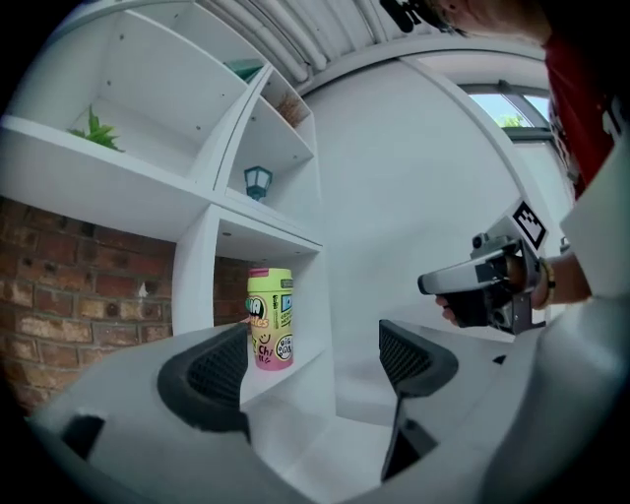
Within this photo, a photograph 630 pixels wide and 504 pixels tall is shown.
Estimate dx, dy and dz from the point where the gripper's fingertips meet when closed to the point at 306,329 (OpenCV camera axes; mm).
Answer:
(-32, 155, 256)

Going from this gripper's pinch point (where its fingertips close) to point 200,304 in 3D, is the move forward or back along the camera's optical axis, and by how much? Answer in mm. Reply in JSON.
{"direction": "forward", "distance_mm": 24}

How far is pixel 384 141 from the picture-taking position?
0.58 metres

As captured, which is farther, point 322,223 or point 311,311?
point 322,223

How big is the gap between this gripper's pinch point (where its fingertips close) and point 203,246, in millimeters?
155

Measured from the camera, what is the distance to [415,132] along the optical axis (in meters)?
0.51

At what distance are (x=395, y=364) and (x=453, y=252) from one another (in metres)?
0.54

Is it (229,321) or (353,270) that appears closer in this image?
(229,321)

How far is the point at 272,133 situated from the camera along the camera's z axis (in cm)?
36.0

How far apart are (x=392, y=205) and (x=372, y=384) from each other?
2.290 feet

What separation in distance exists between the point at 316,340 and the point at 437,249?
0.48 meters

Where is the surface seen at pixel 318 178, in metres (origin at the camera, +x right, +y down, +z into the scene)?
(0.009, -0.229, 0.447)

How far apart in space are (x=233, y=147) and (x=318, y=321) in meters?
0.40

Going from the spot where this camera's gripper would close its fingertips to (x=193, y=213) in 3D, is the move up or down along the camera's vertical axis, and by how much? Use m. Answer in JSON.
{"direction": "up", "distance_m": 0.106}

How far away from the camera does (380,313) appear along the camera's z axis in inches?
18.88

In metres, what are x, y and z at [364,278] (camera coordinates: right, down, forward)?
(0.181, 0.103, 0.530)

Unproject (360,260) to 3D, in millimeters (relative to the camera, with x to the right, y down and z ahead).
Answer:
(171, 38, 550)

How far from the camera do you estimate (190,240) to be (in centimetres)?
18.4

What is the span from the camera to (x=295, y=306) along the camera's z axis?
0.40m

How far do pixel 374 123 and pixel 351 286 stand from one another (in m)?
0.85

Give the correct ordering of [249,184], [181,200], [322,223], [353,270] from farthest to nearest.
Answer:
[353,270], [322,223], [249,184], [181,200]

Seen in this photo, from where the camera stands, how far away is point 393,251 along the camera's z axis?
0.50 m

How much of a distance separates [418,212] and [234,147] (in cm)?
58.2

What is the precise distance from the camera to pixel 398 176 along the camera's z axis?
0.53m

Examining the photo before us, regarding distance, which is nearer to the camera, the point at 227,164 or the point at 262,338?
the point at 227,164

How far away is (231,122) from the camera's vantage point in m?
0.19

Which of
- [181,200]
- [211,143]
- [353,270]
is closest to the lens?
[181,200]
